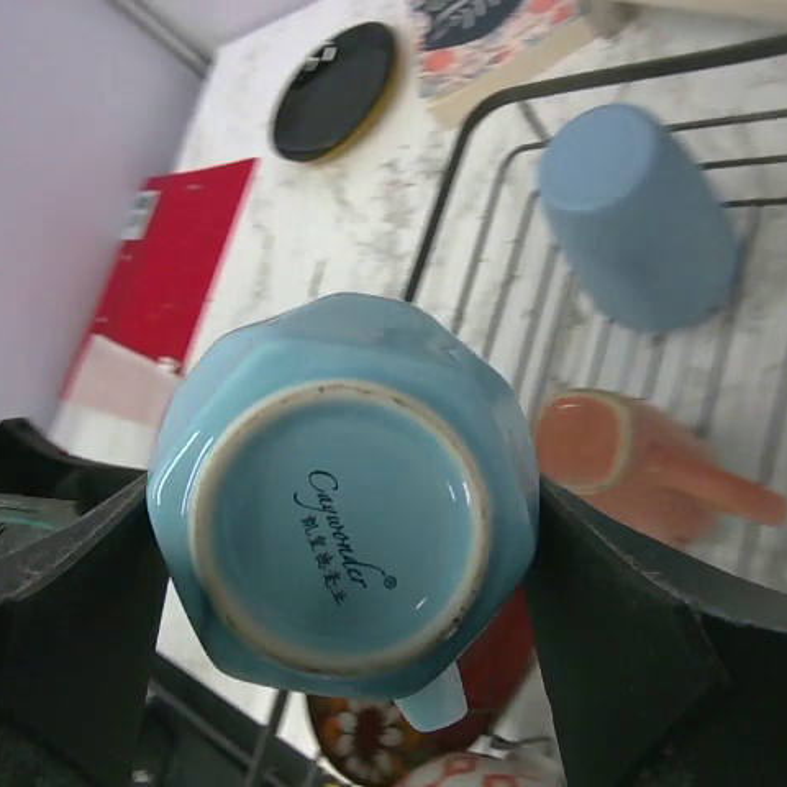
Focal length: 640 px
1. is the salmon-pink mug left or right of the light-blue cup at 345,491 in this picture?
Right
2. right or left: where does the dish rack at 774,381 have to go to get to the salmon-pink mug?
Left
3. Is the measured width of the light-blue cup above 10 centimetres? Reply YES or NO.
NO
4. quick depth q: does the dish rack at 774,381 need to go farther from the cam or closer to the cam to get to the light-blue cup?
Closer
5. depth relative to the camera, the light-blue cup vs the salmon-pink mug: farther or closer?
Closer
